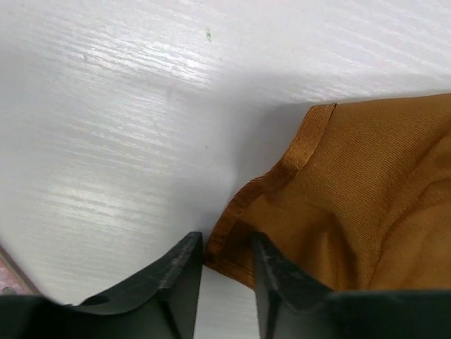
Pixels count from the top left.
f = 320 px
I need to move sideways to line up with the cloth seen at (381, 198), and the move is 3 inches right.
The depth of the cloth seen at (381, 198) is 6 inches.
